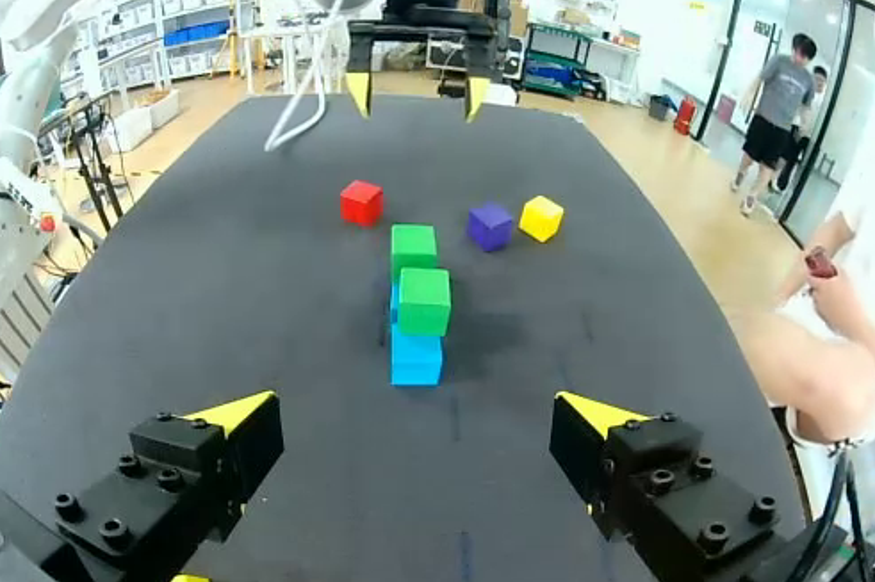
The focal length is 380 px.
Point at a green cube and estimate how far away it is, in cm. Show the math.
Location: (425, 287)
Opposite edges: (424, 269), (424, 335)
Size in the image = 335 - 269 = 66 px
Real size ≈ 4.0 cm
Depth = focal length · real size / size in the image = 380 · 4.0 / 66 = 23.0 cm
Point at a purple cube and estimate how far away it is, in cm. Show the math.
Location: (492, 225)
Opposite edges: (490, 203), (490, 250)
Size in the image = 250 - 203 = 47 px
Real size ≈ 4.4 cm
Depth = focal length · real size / size in the image = 380 · 4.4 / 47 = 35.6 cm
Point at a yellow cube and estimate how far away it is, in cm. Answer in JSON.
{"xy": [544, 216], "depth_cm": 35.2}
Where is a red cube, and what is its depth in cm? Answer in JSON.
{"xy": [360, 200], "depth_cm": 34.1}
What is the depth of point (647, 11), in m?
3.388
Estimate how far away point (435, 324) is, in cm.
22.1
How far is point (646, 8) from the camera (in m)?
3.365
